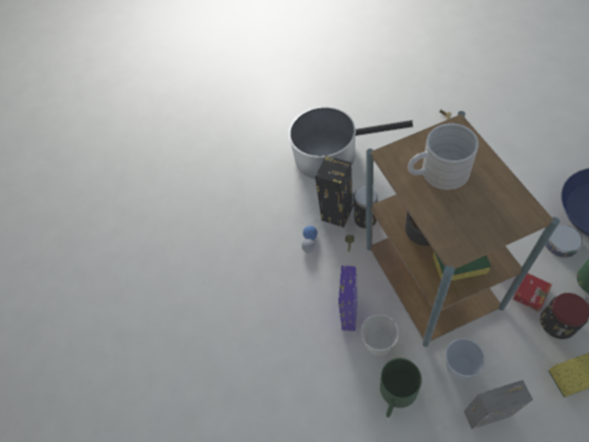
Q: Please tell me the depth of the sponge near (578, 374) as seen from the camera. Answer in a sentence.
A: The sponge near (578, 374) is at a depth of 3.6 feet.
Q: Roughly how far is pixel (531, 408) from the pot near (328, 136) in the actual scene? Answer in a sentence.
A: The distance from pixel (531, 408) to the pot near (328, 136) is 3.1 feet.
Q: Check whether the distance from the camera to pixel (538, 321) exceeds 6 feet.
A: no
Q: How much distance lies between pixel (18, 41) and the box near (532, 292), point to point? Answer in a sentence.
A: The distance separating pixel (18, 41) and the box near (532, 292) is roughly 7.1 feet.
Q: Can you tell if pixel (331, 144) is more than 3.8 feet away from the camera?
A: yes
Q: Which of these two is further from the camera: the box near (532, 292), the pot near (328, 136)? Answer in a sentence.
A: Of the box near (532, 292) and the pot near (328, 136), the one farther from the camera is the pot.
Q: Find the real distance, not the image one, between the sponge near (578, 374) and pixel (538, 321). Answer in a sentence.
A: The vector from the sponge near (578, 374) to pixel (538, 321) has a length of 0.5 feet.
